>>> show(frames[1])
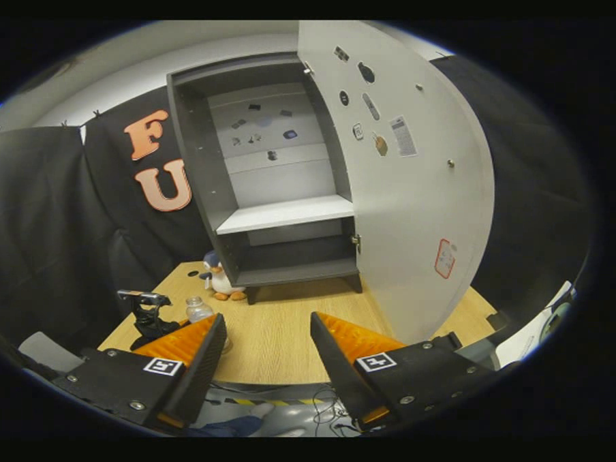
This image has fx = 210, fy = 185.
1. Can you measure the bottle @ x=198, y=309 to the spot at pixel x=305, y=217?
~38.0 cm
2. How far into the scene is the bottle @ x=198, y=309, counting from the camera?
~41.3 cm
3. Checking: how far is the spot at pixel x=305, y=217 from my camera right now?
~54.3 cm
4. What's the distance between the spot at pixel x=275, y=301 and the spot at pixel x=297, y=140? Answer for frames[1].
~66.1 cm
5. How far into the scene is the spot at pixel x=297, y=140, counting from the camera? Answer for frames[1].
~72.4 cm
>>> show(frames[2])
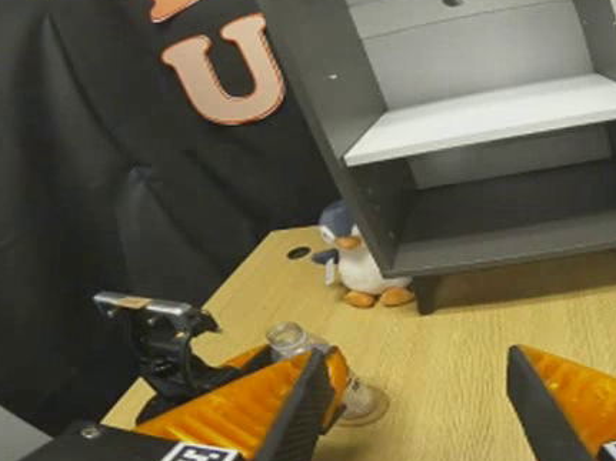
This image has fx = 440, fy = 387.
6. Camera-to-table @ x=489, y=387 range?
~45.8 cm
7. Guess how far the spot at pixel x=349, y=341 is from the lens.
~64.5 cm
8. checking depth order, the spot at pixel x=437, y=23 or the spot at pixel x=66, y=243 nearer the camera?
the spot at pixel x=437, y=23
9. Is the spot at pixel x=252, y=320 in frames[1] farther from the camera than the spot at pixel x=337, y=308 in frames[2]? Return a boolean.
false
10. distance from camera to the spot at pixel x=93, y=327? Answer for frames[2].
~104.1 cm
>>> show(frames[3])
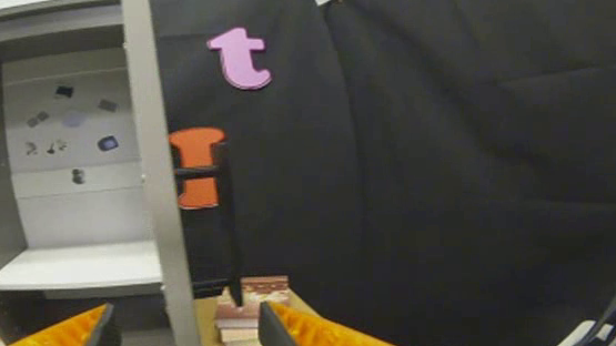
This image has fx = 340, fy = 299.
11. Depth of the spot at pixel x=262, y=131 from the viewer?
~107.4 cm
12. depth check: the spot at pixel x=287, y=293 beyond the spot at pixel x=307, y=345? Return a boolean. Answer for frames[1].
true
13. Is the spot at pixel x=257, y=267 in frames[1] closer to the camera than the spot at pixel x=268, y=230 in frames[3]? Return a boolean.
true
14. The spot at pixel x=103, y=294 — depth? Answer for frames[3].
~72.5 cm
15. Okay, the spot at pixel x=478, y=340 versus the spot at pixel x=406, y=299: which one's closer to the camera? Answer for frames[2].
the spot at pixel x=478, y=340
